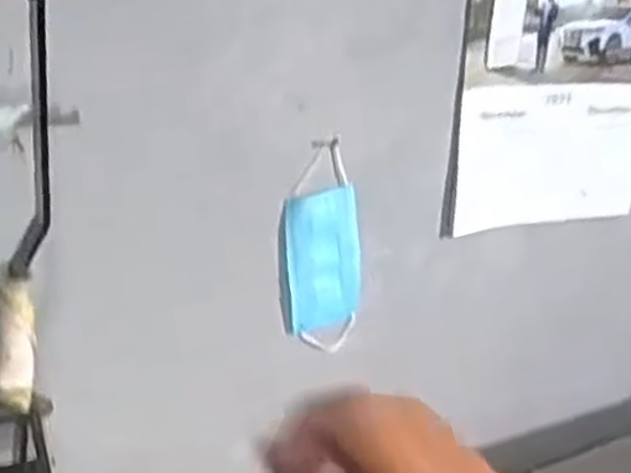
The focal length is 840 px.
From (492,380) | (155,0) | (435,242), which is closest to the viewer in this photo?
(155,0)

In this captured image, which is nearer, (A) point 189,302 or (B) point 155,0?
(B) point 155,0

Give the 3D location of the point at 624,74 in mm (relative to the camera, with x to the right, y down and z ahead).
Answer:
(399, -209, 1093)

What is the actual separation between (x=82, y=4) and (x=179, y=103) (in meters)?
0.14

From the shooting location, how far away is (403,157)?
1.01m

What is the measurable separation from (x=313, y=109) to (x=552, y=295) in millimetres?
607

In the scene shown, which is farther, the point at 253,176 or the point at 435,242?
the point at 435,242

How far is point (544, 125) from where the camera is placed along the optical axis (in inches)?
41.78

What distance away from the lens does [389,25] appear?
94.9cm

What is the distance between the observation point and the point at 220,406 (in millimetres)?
1011

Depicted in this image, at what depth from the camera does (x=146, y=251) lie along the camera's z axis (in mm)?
940

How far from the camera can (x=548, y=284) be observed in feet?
4.44

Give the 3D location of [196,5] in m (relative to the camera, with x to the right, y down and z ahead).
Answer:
(-0.122, -0.236, 0.858)

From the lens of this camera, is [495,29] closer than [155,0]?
No

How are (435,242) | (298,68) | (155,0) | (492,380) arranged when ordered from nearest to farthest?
1. (155,0)
2. (298,68)
3. (435,242)
4. (492,380)

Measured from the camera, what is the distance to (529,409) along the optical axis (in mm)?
1413

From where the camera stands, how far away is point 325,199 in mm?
954

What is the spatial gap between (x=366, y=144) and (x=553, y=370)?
616 millimetres

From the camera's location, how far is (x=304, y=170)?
0.96 metres

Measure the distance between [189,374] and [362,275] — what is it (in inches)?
9.49

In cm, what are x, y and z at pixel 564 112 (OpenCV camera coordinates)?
(31.9, -16.0, 108.2)

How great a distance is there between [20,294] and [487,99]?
2.066 feet

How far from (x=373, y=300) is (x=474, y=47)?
0.33 metres
